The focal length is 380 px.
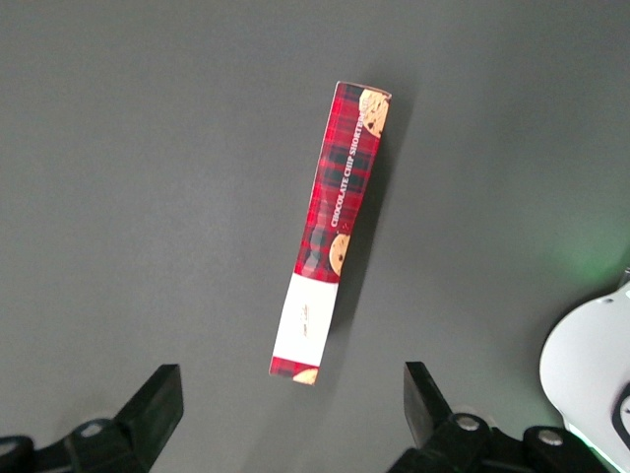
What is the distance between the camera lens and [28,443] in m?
0.103

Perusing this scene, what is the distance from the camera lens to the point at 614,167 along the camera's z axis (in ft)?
1.160

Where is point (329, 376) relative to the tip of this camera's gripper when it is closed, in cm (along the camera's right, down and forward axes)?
(2.4, 9.0, 23.9)

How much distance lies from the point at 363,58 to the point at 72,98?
26.7 centimetres

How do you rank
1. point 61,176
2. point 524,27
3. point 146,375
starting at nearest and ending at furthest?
point 524,27 < point 61,176 < point 146,375

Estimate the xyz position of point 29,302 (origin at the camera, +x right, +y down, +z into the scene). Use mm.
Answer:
(-296, 62, 389)

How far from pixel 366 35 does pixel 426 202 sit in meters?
0.158

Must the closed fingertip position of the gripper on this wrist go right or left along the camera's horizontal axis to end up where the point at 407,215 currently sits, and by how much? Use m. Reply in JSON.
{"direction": "right", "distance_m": 0.097}

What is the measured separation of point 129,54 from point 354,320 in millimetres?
325

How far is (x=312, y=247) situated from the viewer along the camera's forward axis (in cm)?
28.2

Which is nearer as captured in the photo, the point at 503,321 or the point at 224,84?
the point at 224,84

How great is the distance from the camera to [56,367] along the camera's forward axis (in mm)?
404

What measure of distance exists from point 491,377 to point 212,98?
15.58 inches

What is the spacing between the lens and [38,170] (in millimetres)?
361

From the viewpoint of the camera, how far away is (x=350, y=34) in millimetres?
332

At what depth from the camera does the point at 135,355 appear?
400 mm

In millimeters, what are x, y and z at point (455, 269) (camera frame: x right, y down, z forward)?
(135, 27, 377)

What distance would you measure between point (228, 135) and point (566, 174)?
0.317 m

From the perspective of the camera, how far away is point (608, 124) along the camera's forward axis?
0.346 metres

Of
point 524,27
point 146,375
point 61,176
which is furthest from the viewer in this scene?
point 146,375

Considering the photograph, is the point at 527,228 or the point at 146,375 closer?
the point at 527,228

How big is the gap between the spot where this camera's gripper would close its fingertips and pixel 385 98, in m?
0.190

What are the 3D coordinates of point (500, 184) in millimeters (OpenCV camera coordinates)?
(172, -54, 358)

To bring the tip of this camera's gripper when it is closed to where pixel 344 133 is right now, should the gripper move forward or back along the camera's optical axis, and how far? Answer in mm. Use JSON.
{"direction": "forward", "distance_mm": 104}

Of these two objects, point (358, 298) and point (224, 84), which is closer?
point (224, 84)

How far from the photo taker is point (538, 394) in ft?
1.330

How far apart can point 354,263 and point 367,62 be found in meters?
0.184
